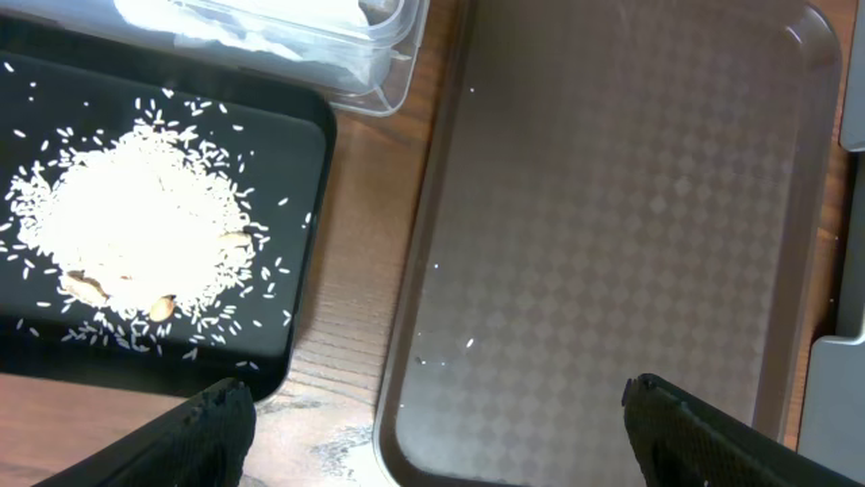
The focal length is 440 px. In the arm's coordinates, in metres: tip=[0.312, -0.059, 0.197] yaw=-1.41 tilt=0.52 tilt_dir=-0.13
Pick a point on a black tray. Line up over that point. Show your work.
Black tray: pixel (91, 73)
Where the gripper would land: (383, 306)
Offset right in the picture ≈ -0.184 m
Offset up in the picture ≈ 0.144 m
Picture right, in the arm's axes = (cos(yaw), sin(yaw)) = (cos(-1.41), sin(-1.41)) = (0.160, -0.987)
Picture up, in the arm's axes = (-sin(yaw), cos(yaw)) = (0.987, 0.160)
Move = offset right × picture right + offset up × picture up = -0.184 × (0.160, -0.987) + 0.144 × (0.987, 0.160) = (0.113, 0.205) m
Target = tip + move = (0.312, -0.059) + (0.113, 0.205) = (0.425, 0.146) m
Length of the move = √(0.113² + 0.205²) = 0.234 m
Already lined up (within 0.02 m)? 0.234 ≥ 0.02, so no
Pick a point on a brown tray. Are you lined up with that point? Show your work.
Brown tray: pixel (608, 268)
Where the gripper would land: (383, 306)
Offset right in the picture ≈ 0.163 m
Offset up in the picture ≈ 0.027 m
Picture right, in the arm's axes = (cos(yaw), sin(yaw)) = (cos(-1.41), sin(-1.41)) = (0.160, -0.987)
Picture up, in the arm's axes = (-sin(yaw), cos(yaw)) = (0.987, 0.160)
Move = offset right × picture right + offset up × picture up = 0.163 × (0.160, -0.987) + 0.027 × (0.987, 0.160) = (0.053, -0.157) m
Target = tip + move = (0.312, -0.059) + (0.053, -0.157) = (0.365, -0.216) m
Length of the move = √(0.053² + (-0.157)²) = 0.166 m
Lined up (within 0.02 m)? 0.166 ≥ 0.02, so no
